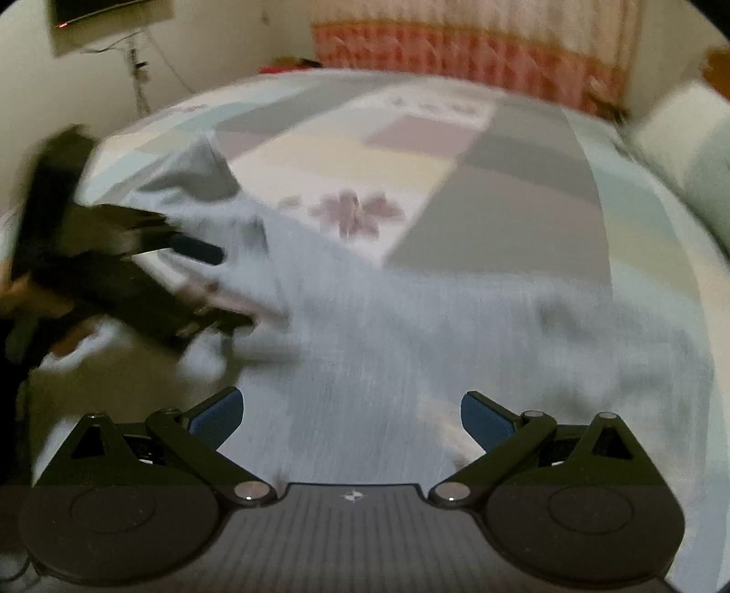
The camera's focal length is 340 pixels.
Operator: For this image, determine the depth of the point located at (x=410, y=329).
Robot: 227 millimeters
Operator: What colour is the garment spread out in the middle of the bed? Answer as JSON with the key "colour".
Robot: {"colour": "grey"}
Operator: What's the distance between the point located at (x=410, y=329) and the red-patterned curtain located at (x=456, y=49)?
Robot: 2206 millimeters
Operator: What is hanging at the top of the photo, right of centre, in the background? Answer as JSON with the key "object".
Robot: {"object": "curtain"}
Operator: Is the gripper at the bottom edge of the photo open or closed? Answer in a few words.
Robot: It is open.
